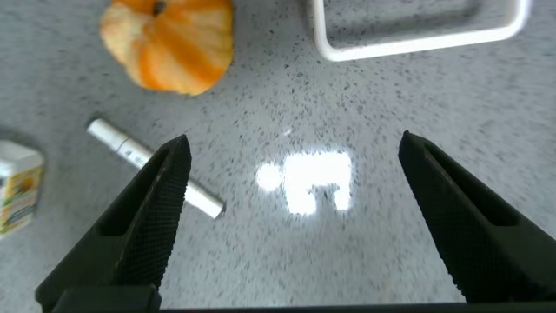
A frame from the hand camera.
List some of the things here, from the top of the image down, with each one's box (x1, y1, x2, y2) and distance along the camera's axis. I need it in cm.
1. orange and white pumpkin: [100, 0, 233, 95]; 20.0 cm
2. white plastic tray: [313, 0, 532, 62]; 19.8 cm
3. white marker: [87, 119, 224, 218]; 25.6 cm

